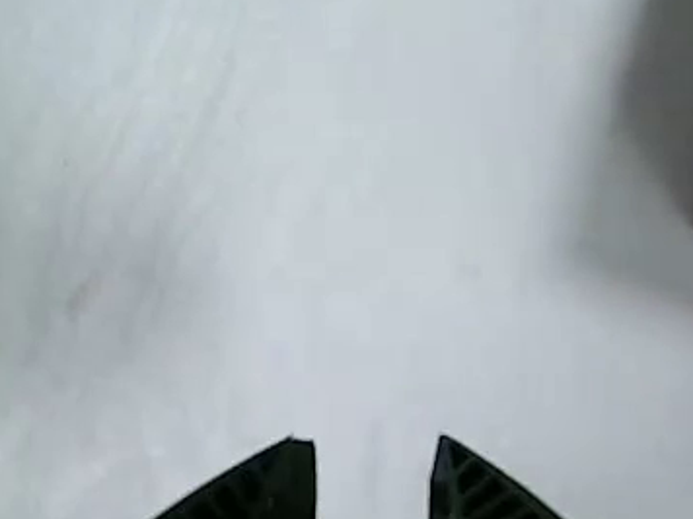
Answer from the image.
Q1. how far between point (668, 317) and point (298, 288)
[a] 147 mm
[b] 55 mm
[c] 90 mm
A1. [c] 90 mm

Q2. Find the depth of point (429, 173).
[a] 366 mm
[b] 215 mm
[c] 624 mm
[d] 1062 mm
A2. [b] 215 mm

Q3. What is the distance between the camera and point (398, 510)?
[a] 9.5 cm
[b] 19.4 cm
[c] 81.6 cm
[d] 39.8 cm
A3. [b] 19.4 cm

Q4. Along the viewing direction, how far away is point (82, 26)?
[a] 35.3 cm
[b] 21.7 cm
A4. [b] 21.7 cm

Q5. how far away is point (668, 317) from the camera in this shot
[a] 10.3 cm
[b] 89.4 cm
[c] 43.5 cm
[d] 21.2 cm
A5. [d] 21.2 cm

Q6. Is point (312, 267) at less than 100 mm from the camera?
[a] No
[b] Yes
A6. [a] No

